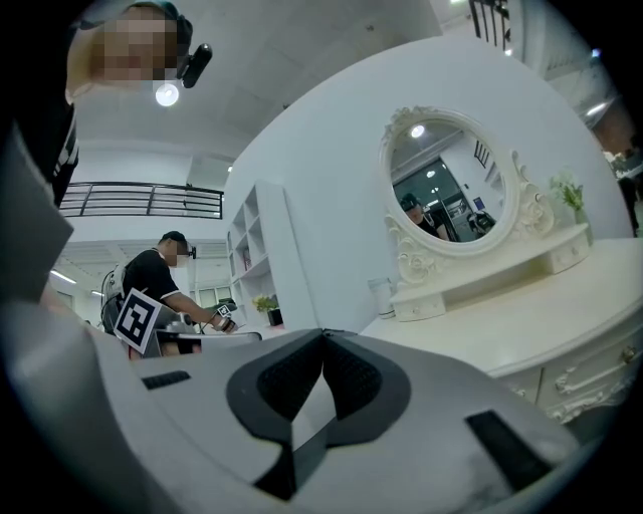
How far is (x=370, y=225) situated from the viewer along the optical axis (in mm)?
749

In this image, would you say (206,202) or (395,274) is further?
(206,202)

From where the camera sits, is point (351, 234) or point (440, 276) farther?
point (351, 234)

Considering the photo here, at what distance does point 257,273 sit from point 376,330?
3.833ft

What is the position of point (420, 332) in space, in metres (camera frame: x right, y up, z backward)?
(0.285, -0.234, -0.367)

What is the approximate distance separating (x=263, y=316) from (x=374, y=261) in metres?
1.08

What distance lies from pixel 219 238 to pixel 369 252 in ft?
9.94

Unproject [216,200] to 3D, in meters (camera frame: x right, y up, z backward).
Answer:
(-2.493, 1.237, -3.023)

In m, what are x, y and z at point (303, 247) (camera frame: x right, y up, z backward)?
(-0.138, 0.040, -1.096)

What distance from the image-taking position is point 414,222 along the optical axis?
1.896ft

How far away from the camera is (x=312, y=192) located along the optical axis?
102.4 centimetres

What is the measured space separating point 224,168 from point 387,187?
5.06m

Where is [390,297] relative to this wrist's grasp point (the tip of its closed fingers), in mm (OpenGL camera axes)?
(294, -138, -493)

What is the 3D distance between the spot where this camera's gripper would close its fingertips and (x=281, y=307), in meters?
0.86

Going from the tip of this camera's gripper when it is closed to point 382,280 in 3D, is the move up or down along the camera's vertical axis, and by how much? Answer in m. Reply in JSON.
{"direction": "down", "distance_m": 0.064}

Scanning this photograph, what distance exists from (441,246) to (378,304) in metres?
0.35

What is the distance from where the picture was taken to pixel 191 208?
104.58 inches

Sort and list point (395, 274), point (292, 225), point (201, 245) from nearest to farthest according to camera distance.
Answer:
point (395, 274) → point (292, 225) → point (201, 245)

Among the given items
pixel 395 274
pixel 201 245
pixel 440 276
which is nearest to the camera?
pixel 440 276

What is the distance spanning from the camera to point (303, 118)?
1.09m

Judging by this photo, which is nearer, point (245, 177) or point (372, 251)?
point (372, 251)

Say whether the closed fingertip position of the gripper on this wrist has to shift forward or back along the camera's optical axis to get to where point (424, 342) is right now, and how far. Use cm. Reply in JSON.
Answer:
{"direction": "forward", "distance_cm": 20.4}

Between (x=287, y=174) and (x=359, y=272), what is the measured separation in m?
1.04

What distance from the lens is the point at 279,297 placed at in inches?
35.25

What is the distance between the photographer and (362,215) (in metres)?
0.78

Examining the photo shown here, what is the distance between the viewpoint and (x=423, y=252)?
53.8 cm

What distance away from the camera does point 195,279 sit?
3699 millimetres
